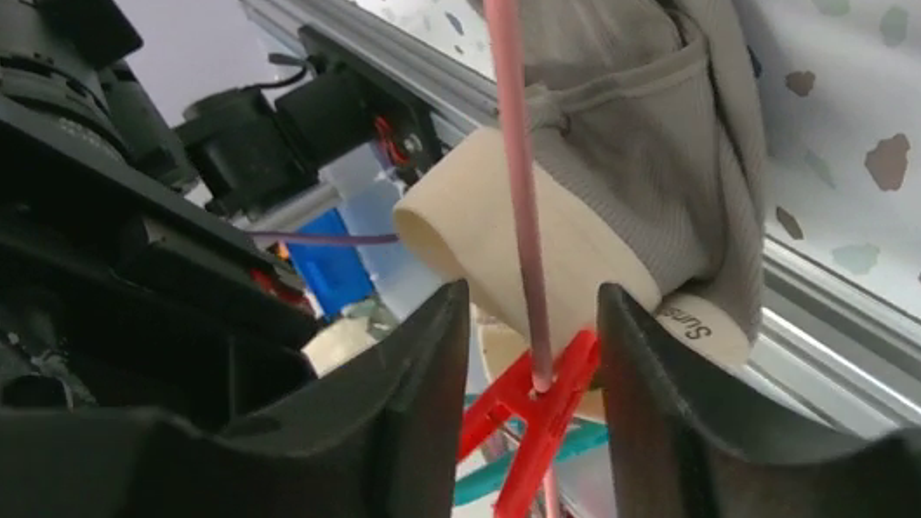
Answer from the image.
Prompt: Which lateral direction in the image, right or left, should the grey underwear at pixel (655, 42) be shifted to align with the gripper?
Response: left

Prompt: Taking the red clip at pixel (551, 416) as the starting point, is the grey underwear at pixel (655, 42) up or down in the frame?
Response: up

